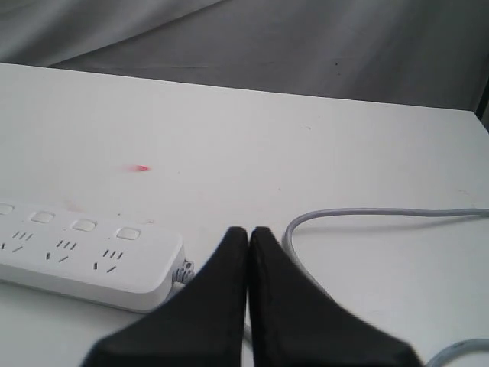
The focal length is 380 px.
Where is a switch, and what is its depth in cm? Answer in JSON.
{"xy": [127, 233], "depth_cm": 32.5}
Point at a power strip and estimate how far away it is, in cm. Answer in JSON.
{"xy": [119, 264], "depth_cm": 29.7}
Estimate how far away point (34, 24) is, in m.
1.219
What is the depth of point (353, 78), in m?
1.245
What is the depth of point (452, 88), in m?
1.218
